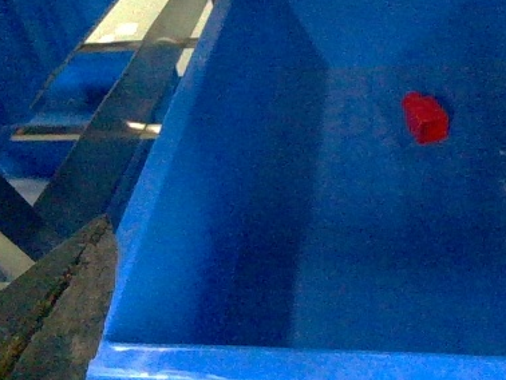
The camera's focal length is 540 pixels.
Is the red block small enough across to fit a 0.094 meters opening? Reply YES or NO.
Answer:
YES
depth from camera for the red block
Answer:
0.571 meters
